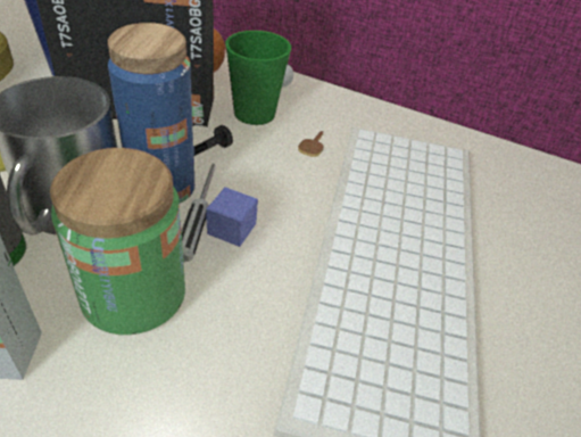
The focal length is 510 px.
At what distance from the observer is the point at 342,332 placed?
374 millimetres

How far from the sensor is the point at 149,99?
0.389 metres

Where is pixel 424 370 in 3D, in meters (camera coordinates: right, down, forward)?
(0.093, 0.106, 0.359)

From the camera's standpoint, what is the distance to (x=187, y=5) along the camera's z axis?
1.578ft

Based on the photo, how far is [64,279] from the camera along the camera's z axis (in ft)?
1.326

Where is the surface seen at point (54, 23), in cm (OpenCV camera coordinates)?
(-22.8, -18.8, 49.3)

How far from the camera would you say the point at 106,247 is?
0.304 meters

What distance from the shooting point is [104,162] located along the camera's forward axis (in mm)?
332

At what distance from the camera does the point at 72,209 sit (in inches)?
11.73

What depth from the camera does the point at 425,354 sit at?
1.208 ft

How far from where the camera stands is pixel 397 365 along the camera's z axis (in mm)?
361

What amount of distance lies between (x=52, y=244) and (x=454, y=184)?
37.6 cm

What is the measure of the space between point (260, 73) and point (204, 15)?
8.0 centimetres

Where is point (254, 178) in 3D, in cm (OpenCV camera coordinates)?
(-3.7, -4.0, 51.8)
